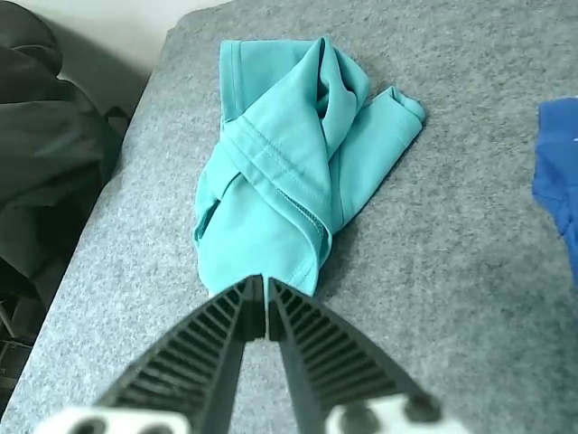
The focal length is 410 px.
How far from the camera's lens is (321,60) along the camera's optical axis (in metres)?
0.29

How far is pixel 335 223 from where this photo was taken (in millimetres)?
262

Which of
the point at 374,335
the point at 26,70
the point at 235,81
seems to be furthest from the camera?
the point at 26,70

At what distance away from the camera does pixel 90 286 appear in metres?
0.40

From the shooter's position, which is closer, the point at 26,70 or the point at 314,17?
the point at 314,17

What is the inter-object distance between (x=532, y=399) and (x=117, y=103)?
713mm

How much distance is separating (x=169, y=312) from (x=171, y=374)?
25.2 centimetres

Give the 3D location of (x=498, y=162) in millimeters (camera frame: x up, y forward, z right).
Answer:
(31, 232, 120)

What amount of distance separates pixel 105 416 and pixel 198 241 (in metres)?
0.26

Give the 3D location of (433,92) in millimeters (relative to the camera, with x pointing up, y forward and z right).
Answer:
(85, 278, 100)

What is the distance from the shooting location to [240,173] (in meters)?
0.28

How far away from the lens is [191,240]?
1.149ft

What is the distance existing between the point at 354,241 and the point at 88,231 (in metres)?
0.33

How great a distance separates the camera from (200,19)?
1.739ft

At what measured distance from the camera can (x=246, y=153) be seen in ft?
0.92

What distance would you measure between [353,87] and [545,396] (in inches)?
8.30

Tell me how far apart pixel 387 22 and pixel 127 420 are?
347mm

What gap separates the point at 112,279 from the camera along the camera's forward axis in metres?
0.39

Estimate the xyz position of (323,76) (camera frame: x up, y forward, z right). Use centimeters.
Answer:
(9.7, 28.2, 2.5)

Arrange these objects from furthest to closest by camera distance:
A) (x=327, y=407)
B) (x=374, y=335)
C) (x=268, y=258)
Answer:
(x=268, y=258)
(x=374, y=335)
(x=327, y=407)

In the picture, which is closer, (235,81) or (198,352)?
(198,352)

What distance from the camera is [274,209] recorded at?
0.26m

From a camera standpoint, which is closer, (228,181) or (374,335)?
(374,335)
